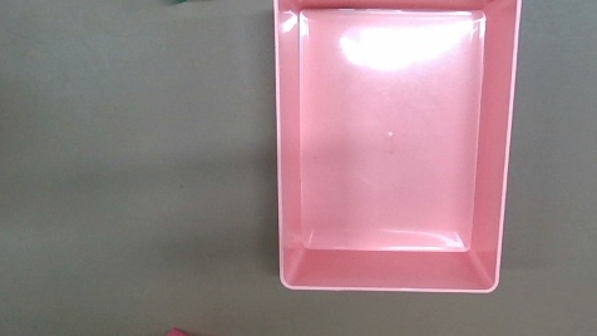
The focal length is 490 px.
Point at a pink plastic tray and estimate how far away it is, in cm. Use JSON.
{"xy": [396, 74], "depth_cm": 57.6}
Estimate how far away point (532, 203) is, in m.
0.61
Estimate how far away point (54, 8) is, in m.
0.57
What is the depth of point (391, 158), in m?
0.60
